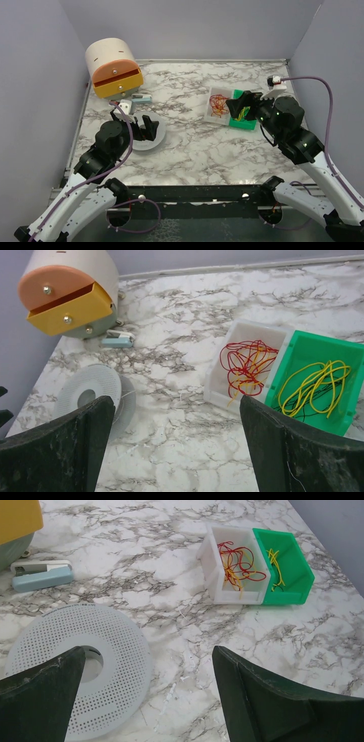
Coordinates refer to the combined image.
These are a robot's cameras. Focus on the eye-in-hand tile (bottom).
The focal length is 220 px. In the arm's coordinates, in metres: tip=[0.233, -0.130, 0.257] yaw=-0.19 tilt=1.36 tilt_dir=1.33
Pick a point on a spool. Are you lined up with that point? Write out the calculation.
Spool: pixel (148, 656)
Where the gripper would land if lowered straight down: (125, 694)
Error right in the picture ~ 0.034 m
Error up in the picture ~ 0.058 m
Picture right, in the arm's axes = (cos(yaw), sin(yaw)) = (cos(-0.19), sin(-0.19)) = (0.982, -0.189)
Picture up, in the arm's axes = (-sin(yaw), cos(yaw)) = (0.189, 0.982)
Move = error right * picture right + error up * picture up = 0.034 * (0.982, -0.189) + 0.058 * (0.189, 0.982) = (0.044, 0.051) m
Goal = tip + move = (0.233, -0.130) + (0.044, 0.051) = (0.277, -0.079) m
Length of the move = sqrt(0.044**2 + 0.051**2) = 0.067 m
Lined up (within 0.02 m)? 0.067 >= 0.02, so no
